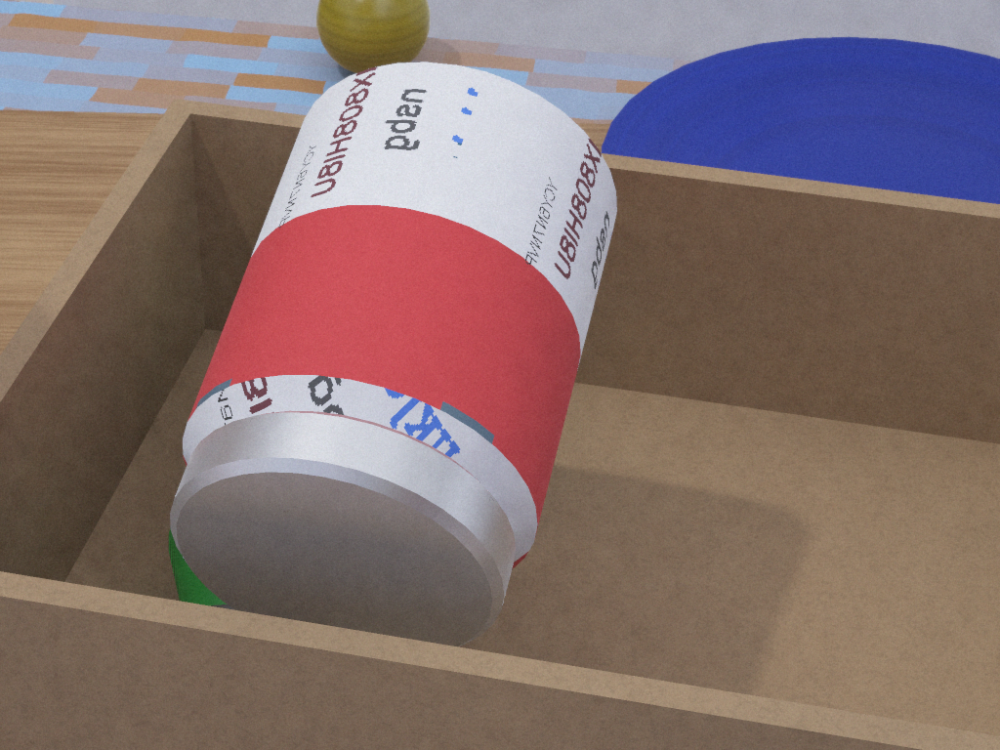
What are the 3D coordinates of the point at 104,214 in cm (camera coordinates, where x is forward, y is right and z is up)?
(54.5, -10.0, 4.1)

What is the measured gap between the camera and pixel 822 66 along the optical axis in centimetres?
74.5

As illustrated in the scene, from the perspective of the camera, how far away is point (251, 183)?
0.596 metres

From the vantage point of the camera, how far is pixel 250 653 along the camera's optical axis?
42.6 cm

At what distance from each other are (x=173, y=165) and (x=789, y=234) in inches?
6.52

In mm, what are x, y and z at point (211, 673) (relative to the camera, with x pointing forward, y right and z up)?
(431, -58, -60)

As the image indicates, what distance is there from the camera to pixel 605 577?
0.547 m

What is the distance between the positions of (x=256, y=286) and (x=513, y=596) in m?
0.130

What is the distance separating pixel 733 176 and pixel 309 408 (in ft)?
0.613

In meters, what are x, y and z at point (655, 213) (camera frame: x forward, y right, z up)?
(0.575, 0.042, 0.043)

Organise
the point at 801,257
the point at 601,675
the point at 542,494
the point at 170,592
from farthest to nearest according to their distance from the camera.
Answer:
the point at 801,257 → the point at 170,592 → the point at 542,494 → the point at 601,675

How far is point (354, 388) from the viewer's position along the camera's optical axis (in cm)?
41.8

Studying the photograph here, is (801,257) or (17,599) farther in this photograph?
(801,257)

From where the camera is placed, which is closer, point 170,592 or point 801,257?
point 170,592

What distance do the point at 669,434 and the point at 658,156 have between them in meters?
0.133

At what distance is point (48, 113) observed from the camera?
28.89 inches

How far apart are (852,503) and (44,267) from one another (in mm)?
257

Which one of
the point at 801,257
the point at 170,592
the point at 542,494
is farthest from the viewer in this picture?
the point at 801,257

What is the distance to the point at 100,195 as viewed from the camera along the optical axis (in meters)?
0.693

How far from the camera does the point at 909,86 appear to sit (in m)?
0.740

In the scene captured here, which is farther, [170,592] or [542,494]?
[170,592]

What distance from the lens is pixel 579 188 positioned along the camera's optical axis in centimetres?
47.2

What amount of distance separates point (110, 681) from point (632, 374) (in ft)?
0.703
